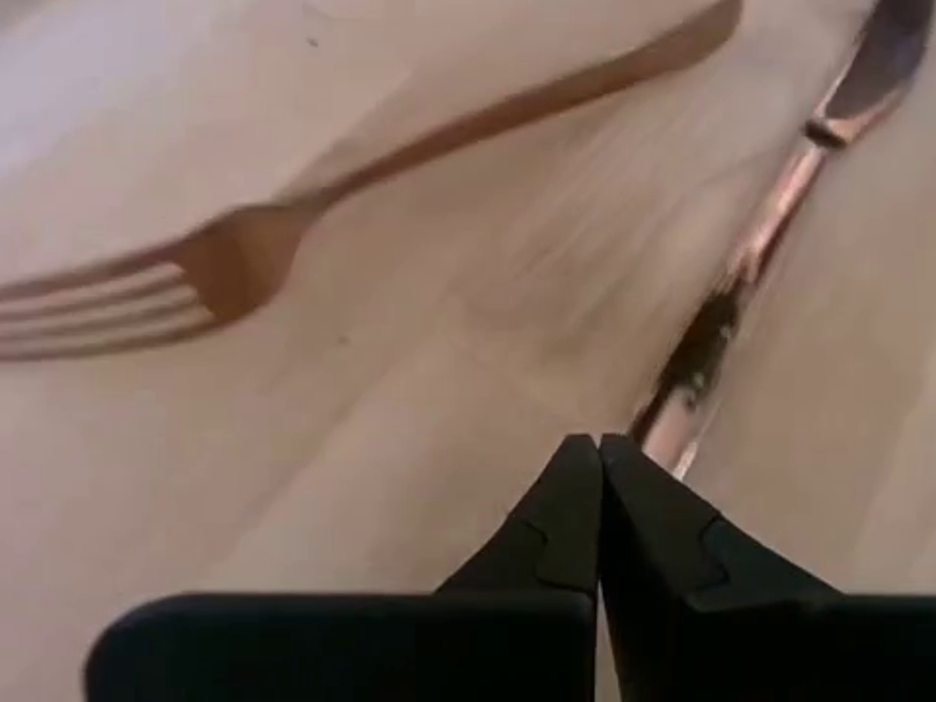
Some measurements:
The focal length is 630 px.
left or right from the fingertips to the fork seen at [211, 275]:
left
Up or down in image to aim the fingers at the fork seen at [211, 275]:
up
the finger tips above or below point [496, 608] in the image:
above
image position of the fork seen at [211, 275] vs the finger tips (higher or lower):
higher
